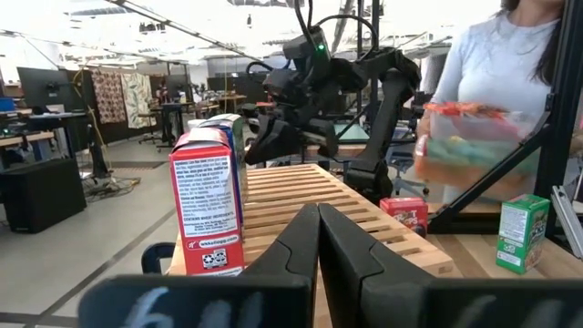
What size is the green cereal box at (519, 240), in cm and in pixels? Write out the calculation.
True size ≈ 13.3 cm
Edges: (515, 272), (527, 195)
Size in the image = √((527 - 515)² + (272 - 195)²) = 78 px
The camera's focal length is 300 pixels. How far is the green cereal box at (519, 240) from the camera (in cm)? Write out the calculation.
Depth = focal length · true size / size in the image = 300 · 13.3 / 78 = 51.2 cm
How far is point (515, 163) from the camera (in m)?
0.59
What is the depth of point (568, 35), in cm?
52.5
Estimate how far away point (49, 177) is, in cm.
279.7
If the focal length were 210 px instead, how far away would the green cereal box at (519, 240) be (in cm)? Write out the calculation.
Depth = focal length · true size / size in the image = 210 · 13.3 / 78 = 35.8 cm
